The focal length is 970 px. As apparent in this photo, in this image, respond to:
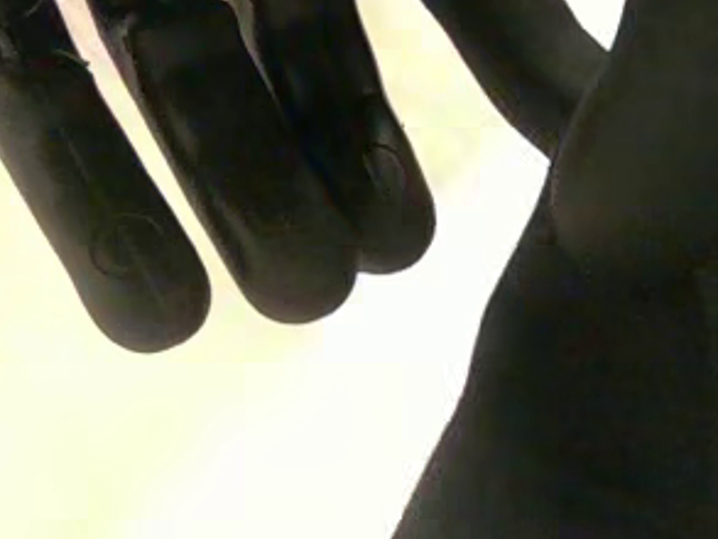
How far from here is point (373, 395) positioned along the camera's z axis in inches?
22.95

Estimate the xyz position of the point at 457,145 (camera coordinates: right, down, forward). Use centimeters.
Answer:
(7.0, -8.6, 68.1)

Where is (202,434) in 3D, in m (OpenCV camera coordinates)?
(-0.101, 0.108, 0.626)

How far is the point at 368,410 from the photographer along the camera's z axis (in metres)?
0.572

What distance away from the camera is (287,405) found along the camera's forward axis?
0.644m

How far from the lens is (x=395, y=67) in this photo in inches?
26.18

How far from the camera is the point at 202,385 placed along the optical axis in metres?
0.625

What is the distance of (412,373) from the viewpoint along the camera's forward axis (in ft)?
1.858

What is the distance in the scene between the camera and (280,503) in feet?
1.842

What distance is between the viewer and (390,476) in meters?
0.483

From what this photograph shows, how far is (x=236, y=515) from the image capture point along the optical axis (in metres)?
0.599
